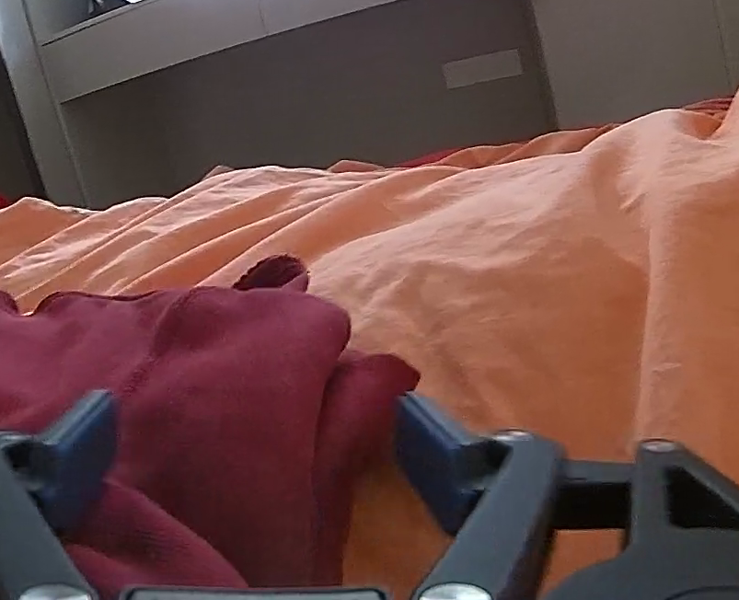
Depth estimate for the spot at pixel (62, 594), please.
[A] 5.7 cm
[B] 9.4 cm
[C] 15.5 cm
[A] 5.7 cm
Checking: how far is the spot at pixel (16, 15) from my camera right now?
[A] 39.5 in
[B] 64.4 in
[B] 64.4 in
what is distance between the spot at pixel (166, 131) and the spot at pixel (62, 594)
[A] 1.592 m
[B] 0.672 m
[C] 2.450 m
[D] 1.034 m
[C] 2.450 m
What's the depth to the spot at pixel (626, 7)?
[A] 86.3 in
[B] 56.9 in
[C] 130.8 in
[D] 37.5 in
[B] 56.9 in
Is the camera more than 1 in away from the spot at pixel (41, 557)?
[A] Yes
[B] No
[A] Yes
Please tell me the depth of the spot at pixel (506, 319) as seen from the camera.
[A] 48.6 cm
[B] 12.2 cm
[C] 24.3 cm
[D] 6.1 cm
[C] 24.3 cm
